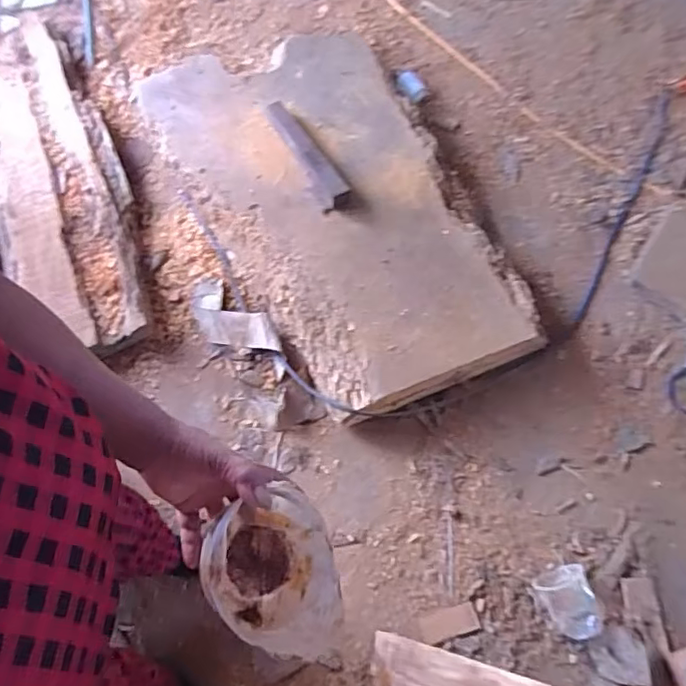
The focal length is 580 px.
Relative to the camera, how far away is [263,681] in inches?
42.82

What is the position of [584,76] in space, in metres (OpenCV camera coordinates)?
(0.697, -0.779, 1.750)

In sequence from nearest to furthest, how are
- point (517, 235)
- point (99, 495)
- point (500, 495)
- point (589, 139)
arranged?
1. point (99, 495)
2. point (500, 495)
3. point (517, 235)
4. point (589, 139)

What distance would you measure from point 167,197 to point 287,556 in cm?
124.7

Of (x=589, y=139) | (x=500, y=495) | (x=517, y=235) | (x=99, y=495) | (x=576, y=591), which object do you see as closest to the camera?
(x=99, y=495)

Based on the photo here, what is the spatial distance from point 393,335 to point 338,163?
0.477 meters

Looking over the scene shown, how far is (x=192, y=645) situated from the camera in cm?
110.8

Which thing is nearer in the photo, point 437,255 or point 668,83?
point 437,255

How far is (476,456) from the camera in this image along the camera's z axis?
1262 mm

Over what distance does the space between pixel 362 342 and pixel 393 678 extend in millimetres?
603

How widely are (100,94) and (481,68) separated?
3.870ft

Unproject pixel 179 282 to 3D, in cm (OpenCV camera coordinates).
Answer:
(-41.4, -15.4, 143.0)

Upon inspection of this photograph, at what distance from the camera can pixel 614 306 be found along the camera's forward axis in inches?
55.47

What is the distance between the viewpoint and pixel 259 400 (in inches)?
49.58

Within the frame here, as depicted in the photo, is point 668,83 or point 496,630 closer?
point 496,630

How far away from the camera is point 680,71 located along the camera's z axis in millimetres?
1764

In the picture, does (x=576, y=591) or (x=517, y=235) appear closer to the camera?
(x=576, y=591)

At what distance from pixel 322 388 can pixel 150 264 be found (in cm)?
58.6

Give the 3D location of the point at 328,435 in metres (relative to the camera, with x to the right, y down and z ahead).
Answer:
(-0.035, 0.200, 1.281)

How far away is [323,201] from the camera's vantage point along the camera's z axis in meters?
1.389

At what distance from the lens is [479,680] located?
696 millimetres

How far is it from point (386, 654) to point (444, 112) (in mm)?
1364

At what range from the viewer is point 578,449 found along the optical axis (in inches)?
50.42
